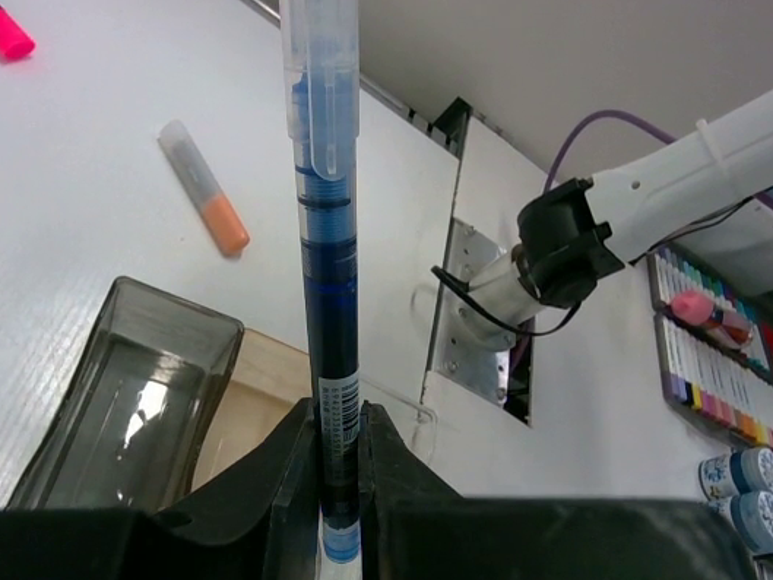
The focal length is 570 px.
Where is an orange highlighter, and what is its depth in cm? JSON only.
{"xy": [197, 178], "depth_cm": 45.7}
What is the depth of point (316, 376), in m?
0.108
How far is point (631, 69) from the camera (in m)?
0.682
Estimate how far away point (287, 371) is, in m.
0.401
